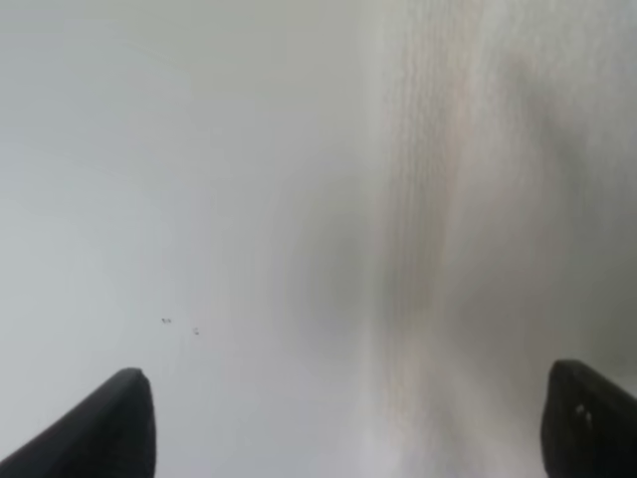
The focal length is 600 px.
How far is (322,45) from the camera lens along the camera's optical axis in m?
0.164

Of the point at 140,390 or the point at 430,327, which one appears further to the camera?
the point at 430,327

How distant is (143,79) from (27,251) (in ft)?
0.198

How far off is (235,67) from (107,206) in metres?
0.053

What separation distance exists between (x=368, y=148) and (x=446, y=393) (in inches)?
2.80

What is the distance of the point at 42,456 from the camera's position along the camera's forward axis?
0.080 metres

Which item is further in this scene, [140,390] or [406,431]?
[406,431]

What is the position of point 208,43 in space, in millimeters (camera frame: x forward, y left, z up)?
(167, 30, 53)

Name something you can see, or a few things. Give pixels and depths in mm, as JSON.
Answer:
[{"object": "table", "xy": [149, 199], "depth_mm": 172}]

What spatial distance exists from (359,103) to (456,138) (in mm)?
27

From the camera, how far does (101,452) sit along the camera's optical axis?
90mm

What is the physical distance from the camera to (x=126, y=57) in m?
0.169

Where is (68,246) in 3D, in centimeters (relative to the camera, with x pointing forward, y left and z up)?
(17.6, 7.2, -0.3)

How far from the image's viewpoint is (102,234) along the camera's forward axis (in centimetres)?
17.4

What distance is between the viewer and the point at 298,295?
17.0 centimetres

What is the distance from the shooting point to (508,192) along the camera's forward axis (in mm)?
162

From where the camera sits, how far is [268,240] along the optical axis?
16.9 centimetres
